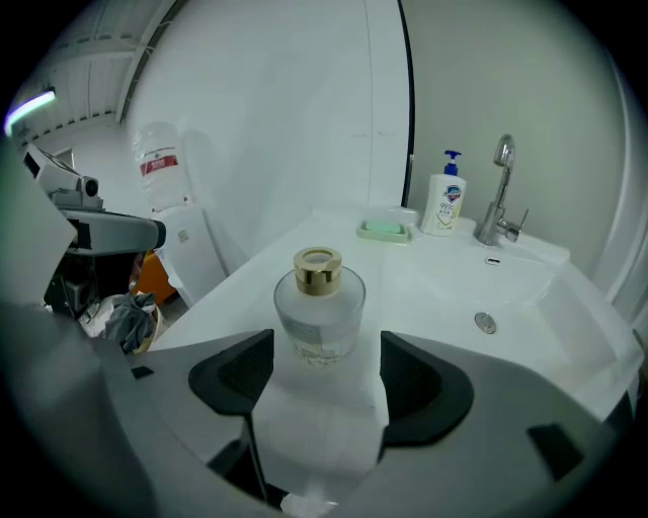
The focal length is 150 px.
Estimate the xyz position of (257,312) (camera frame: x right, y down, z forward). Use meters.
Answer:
(-0.081, 0.065, 0.169)

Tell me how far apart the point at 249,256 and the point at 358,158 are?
0.715 meters

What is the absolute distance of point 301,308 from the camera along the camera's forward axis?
0.326ft

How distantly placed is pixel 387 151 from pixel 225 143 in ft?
2.164

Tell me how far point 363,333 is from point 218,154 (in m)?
0.875

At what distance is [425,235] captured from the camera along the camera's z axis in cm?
34.1

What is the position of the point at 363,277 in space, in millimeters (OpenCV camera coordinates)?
(65, 33, 253)

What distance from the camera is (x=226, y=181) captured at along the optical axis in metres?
0.602

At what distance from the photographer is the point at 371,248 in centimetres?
33.4

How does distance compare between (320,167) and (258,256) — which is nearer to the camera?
(258,256)

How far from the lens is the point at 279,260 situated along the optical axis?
26.0cm

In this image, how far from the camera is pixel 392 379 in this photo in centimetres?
6.6

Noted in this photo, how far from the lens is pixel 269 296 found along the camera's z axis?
7.51 inches

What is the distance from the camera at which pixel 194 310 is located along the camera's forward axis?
15.2 cm

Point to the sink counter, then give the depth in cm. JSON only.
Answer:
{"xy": [435, 279], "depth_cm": 26.1}

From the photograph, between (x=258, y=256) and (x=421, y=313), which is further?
(x=258, y=256)

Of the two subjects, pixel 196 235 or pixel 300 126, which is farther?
pixel 196 235

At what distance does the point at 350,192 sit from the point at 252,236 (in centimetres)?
51.7
